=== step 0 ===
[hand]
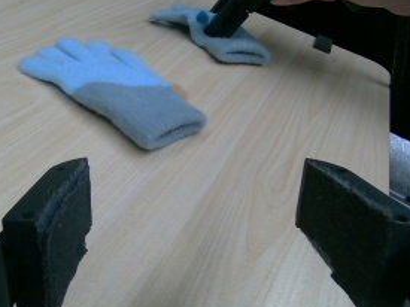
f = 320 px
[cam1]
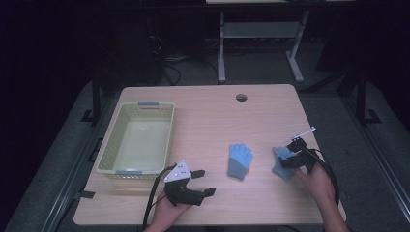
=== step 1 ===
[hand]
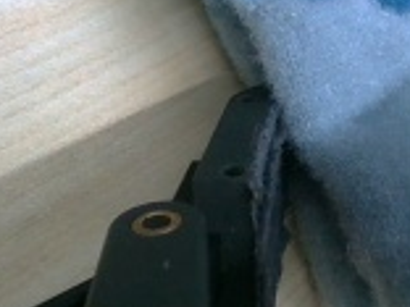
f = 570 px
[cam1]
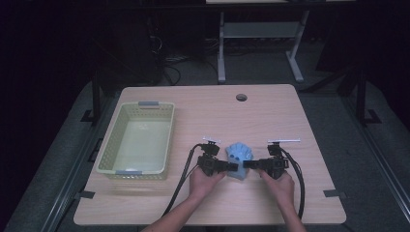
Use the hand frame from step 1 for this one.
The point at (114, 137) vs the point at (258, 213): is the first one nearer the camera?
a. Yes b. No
b
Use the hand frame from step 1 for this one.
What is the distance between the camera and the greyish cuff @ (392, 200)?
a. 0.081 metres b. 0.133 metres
a
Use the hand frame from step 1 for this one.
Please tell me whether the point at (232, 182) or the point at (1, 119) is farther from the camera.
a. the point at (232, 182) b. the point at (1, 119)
b
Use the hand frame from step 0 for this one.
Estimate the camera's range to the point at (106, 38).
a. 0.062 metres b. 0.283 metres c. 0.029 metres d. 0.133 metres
b
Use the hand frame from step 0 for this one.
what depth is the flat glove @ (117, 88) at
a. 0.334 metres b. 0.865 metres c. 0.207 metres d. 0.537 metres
c
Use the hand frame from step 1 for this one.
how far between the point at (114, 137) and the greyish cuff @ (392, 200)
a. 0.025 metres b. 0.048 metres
b
